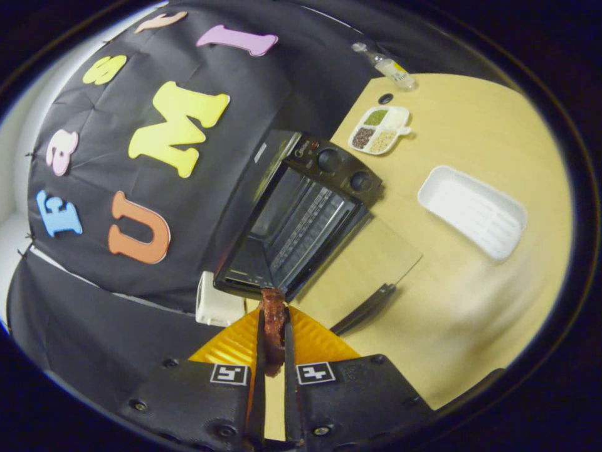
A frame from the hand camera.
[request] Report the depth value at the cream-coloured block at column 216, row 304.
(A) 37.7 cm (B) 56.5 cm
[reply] (B)
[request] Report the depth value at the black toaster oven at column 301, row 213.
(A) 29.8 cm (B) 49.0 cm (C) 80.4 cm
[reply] (B)
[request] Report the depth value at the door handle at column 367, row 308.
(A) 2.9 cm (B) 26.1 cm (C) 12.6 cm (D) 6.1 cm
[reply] (B)
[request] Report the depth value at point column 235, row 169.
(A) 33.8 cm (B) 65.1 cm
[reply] (B)
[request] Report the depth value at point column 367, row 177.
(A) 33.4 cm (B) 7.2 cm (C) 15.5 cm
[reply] (A)
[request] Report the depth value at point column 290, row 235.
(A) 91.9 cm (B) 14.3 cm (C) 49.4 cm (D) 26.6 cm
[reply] (C)
